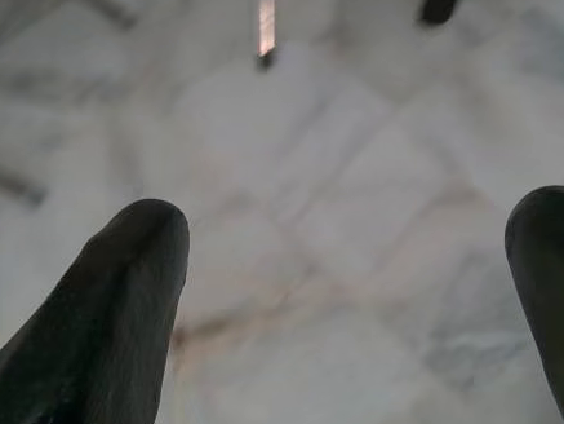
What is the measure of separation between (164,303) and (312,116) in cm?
79.1

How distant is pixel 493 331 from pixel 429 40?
1.661ft

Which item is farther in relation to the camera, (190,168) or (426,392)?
(190,168)

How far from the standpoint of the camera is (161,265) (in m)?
0.089

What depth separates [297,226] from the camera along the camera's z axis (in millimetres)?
788

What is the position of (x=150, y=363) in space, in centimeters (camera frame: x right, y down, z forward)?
(-2.1, 2.4, 8.3)

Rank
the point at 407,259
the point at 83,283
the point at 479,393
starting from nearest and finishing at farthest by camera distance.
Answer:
the point at 83,283, the point at 479,393, the point at 407,259

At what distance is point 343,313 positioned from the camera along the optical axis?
720 millimetres

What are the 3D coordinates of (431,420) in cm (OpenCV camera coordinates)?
(18.9, 26.2, 63.8)

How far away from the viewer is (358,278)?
2.432 feet

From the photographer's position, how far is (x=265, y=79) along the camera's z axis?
2.960 feet

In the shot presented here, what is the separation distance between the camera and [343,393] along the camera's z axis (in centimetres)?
66.9

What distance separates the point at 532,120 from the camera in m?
0.805

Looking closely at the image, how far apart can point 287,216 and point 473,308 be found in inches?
11.82

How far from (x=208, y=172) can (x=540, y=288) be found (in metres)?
0.776

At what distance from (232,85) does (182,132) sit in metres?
0.121

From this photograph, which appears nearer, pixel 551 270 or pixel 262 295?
pixel 551 270

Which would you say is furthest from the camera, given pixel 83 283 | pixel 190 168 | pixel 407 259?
pixel 190 168

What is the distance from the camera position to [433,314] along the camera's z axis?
0.702 m

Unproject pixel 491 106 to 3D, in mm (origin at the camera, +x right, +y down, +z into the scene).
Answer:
(343, -171, 822)

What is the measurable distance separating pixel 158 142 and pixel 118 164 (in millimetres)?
74

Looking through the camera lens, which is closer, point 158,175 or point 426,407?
point 426,407

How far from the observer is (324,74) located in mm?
891
